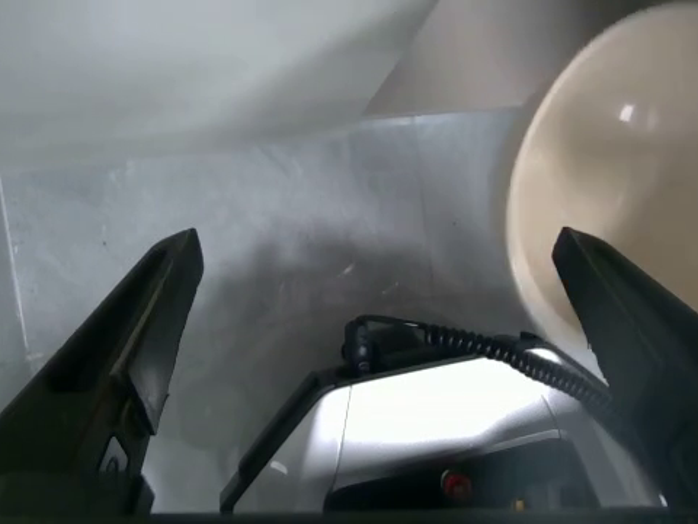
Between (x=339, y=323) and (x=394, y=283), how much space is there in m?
0.099

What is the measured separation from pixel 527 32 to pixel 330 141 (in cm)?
27.3

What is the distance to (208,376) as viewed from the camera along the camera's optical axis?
2.130 feet

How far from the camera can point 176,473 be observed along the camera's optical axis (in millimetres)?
657

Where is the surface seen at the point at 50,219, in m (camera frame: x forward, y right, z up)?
(0.588, -0.375, 0.054)

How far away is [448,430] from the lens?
46.0cm

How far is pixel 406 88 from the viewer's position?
0.536 m

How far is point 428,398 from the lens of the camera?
449 millimetres

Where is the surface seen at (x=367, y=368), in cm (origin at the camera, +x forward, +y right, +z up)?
(44.9, 1.7, -10.1)

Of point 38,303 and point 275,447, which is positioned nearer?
point 275,447

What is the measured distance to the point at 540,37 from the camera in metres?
0.557

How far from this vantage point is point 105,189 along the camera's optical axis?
1.959 feet

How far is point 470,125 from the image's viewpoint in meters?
0.682

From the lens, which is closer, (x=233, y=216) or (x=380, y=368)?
(x=380, y=368)

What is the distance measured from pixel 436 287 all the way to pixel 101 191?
472 millimetres

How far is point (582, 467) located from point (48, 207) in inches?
27.02

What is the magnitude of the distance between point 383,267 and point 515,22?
344mm

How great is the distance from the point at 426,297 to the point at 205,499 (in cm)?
43.0

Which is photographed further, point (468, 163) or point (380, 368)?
point (468, 163)

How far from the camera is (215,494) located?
66.8cm

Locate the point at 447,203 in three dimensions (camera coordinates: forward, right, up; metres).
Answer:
(0.686, 0.141, 0.085)
